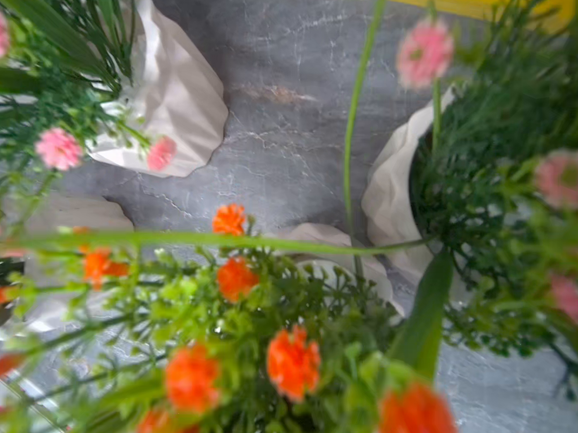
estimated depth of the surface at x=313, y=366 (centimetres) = 6.6
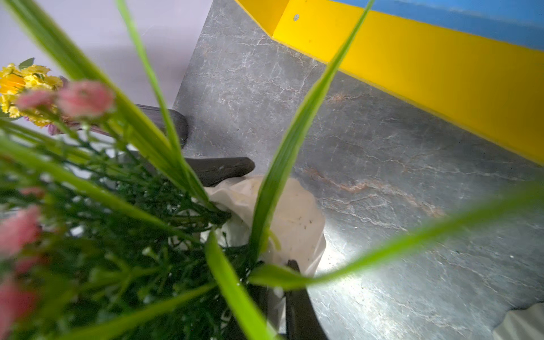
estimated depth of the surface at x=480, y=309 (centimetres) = 16.5
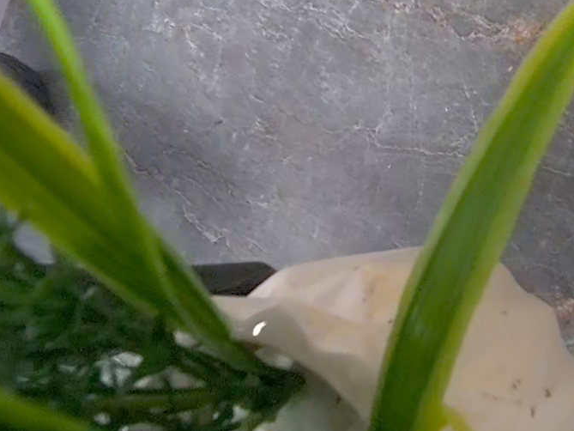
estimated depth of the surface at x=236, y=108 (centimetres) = 35.4
